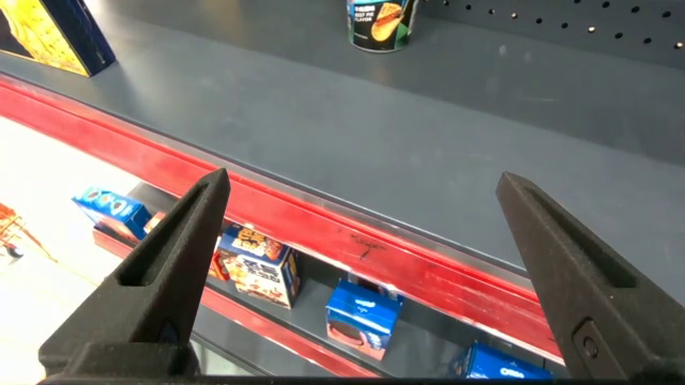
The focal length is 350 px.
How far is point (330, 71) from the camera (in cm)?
36.8
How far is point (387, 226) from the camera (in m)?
0.262
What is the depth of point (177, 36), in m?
0.401
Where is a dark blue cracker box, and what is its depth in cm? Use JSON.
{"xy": [362, 313], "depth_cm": 45.5}
